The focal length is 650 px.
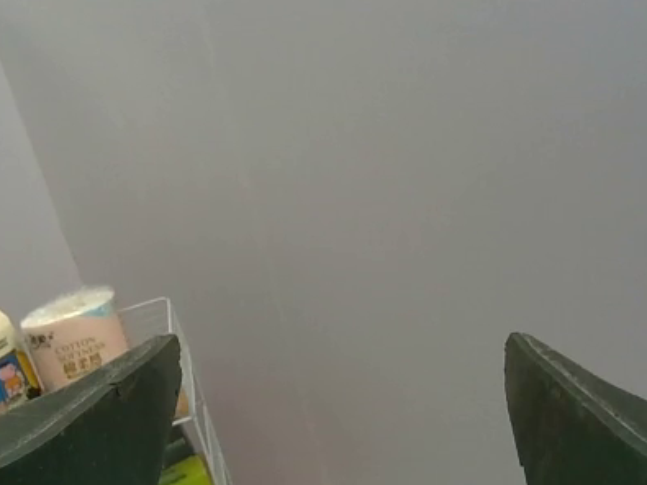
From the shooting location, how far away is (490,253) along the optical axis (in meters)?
0.676

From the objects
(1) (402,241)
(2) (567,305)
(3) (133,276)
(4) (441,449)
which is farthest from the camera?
(3) (133,276)

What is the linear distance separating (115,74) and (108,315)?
33.3 centimetres

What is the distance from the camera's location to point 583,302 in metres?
0.642

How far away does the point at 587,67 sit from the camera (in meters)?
0.565

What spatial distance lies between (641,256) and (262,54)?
45.7 centimetres

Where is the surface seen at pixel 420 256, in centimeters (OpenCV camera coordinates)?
(10.9, 1.6, 72.3)

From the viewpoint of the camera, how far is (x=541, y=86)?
0.591 meters

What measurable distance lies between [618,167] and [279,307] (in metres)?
0.459

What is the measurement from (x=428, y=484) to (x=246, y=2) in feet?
2.088

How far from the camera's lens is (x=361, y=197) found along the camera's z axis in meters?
0.737

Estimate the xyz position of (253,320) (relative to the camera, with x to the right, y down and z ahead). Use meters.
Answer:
(-0.097, 0.108, 0.894)

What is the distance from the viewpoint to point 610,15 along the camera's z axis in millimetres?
540

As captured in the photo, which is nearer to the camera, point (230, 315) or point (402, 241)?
point (402, 241)

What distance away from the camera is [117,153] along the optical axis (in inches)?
36.13

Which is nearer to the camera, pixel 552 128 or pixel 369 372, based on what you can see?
pixel 552 128

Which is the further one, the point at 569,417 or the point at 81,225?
the point at 81,225

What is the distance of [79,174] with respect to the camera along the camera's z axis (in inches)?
38.27

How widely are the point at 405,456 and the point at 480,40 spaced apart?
528 mm

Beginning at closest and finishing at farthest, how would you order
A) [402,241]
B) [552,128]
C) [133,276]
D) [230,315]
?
1. [552,128]
2. [402,241]
3. [230,315]
4. [133,276]

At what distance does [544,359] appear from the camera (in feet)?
0.395

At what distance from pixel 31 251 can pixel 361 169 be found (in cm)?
56.2

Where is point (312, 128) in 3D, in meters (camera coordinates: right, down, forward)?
(-0.013, -0.129, 0.741)
